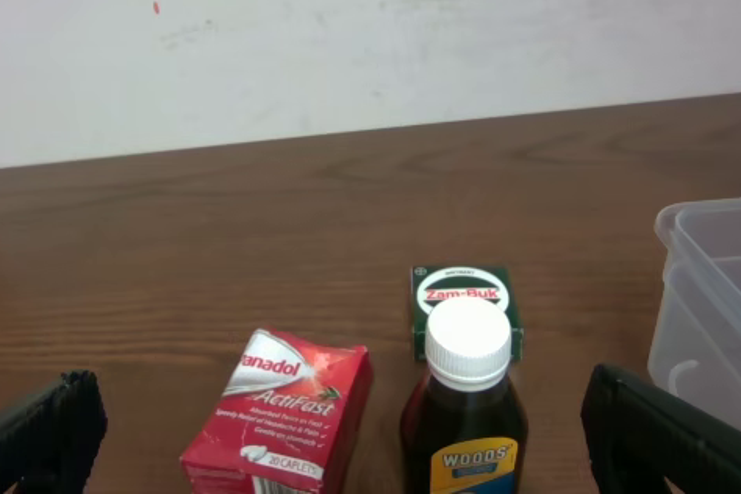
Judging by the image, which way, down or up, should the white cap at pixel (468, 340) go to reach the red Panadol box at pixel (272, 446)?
Down
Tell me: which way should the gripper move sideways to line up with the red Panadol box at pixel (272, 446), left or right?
Left
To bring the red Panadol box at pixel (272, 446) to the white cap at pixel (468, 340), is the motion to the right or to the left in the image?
Right
